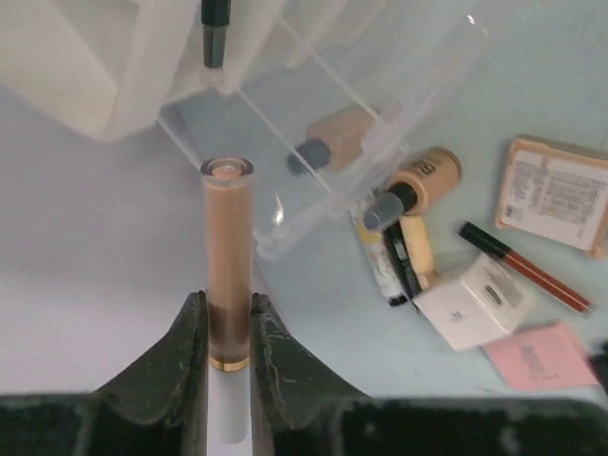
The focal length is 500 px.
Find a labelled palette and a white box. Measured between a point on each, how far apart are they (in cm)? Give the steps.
Labelled palette: at (561, 194), depth: about 31.9 cm
White box: at (476, 300), depth: about 36.6 cm
Offset in the image plane: about 8.1 cm
Depth offset = 36.6 - 31.9 = 4.7 cm
Straight-line distance = sqrt(offset in the image plane^2 + depth offset^2) = sqrt(8.1^2 + 4.7^2) = 9.4 cm
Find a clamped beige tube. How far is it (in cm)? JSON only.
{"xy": [226, 250], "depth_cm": 12.4}
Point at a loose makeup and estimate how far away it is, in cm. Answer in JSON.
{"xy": [459, 276], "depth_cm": 37.4}
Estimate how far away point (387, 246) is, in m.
0.451
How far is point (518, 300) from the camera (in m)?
0.372
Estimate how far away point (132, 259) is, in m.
0.587
